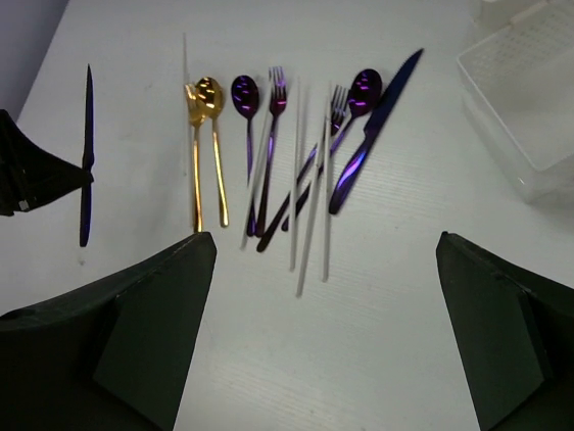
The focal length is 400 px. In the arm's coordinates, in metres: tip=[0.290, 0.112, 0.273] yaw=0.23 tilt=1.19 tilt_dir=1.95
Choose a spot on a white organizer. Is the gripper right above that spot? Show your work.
White organizer: at (572, 95)
Where the gripper would land: (423, 285)
Gap right in the picture ≈ 0.157 m
Gap up in the picture ≈ 0.174 m
Picture right, in the arm's axes = (cos(yaw), sin(yaw)) = (cos(0.23), sin(0.23)) = (0.974, 0.228)
Picture up, in the arm's axes = (-sin(yaw), cos(yaw)) = (-0.228, 0.974)
Move = gap right × picture right + gap up × picture up = 0.157 × (0.974, 0.228) + 0.174 × (-0.228, 0.974) = (0.113, 0.205) m
Goal = tip + move = (0.290, 0.112) + (0.113, 0.205) = (0.403, 0.317) m
Distance to move = √(0.113² + 0.205²) = 0.234 m
Lined up (within 0.02 m)? 0.234 ≥ 0.02, so no
